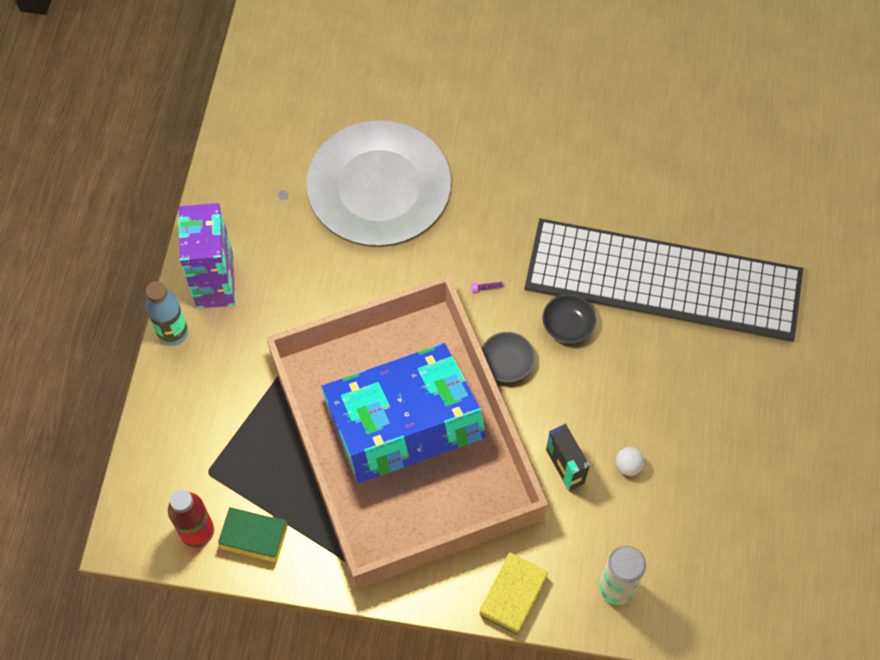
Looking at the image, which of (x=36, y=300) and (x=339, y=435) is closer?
(x=339, y=435)

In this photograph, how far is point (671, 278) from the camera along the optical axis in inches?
90.37

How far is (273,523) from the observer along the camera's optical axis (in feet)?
6.90

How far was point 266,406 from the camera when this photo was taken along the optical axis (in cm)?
221.6

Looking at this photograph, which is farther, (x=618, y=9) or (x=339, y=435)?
(x=618, y=9)

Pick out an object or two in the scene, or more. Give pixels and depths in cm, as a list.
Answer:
- box (403, 412): 210.0 cm
- bowl (509, 356): 224.9 cm

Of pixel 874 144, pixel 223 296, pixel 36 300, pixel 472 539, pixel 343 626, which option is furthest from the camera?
pixel 36 300

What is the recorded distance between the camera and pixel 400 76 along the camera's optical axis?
2475 millimetres

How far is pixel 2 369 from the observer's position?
3.11 m

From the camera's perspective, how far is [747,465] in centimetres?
217.8

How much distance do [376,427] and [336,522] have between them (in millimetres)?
148

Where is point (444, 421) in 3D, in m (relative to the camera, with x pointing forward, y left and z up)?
(2.074, -0.007, -0.133)

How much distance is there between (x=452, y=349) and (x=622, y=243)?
0.33 meters

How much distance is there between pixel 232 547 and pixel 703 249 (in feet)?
2.91

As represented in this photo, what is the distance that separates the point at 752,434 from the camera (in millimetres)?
2199

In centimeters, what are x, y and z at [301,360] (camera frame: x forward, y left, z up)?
(224.6, 21.8, -4.8)

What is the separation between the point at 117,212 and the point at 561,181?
4.255ft

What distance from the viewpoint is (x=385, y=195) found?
2.37 meters
